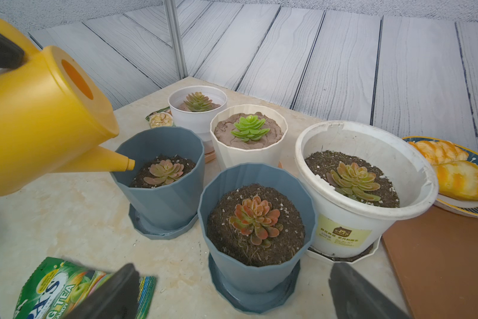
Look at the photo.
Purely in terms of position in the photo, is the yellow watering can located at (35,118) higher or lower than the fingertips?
higher
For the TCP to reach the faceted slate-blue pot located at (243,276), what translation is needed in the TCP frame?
0.6 centimeters right, then 10.5 centimeters down, then 6.5 centimeters forward
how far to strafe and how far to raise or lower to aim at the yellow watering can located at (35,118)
17.4 centimeters left, then 3.6 centimeters up
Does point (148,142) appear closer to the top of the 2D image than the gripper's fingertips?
yes
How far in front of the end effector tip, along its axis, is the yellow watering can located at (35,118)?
10.1 centimeters
